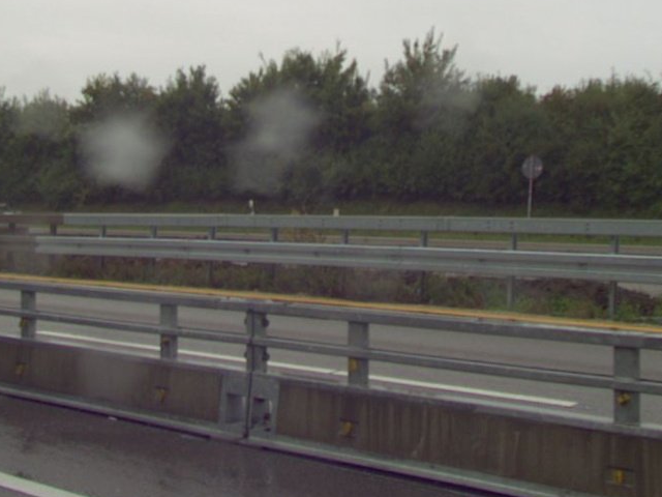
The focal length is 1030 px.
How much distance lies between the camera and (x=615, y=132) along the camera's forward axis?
3860cm

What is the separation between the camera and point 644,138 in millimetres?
38409

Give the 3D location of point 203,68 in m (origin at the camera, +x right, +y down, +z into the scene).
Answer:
(-6.65, -9.01, 52.63)

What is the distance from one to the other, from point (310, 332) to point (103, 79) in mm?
48778

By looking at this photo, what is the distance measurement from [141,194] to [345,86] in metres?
12.6

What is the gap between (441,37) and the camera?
45411 mm

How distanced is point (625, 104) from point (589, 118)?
1390 millimetres

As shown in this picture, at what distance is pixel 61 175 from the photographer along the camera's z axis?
5646 centimetres

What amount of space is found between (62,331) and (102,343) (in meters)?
0.90

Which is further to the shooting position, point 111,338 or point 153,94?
point 153,94

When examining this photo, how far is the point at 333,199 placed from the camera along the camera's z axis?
46.6 metres

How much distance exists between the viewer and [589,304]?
13.3 m

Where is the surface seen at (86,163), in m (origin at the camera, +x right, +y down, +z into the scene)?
(-13.63, -4.59, 56.13)

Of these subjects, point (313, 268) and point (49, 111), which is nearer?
point (313, 268)

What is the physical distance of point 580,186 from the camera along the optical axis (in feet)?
128

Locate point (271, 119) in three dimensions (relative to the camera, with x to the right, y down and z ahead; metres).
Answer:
(-2.94, -6.03, 49.35)

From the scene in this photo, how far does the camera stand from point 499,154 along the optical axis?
41261 millimetres

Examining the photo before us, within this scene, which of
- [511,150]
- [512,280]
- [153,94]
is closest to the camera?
[512,280]

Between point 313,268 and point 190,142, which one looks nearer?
point 313,268

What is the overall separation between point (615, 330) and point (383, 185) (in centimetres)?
3395

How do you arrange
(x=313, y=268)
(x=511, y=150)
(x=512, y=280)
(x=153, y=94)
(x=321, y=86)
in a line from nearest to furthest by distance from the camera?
(x=512, y=280) → (x=313, y=268) → (x=511, y=150) → (x=321, y=86) → (x=153, y=94)

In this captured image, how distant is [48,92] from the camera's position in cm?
6041

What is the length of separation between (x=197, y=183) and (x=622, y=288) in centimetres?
3919
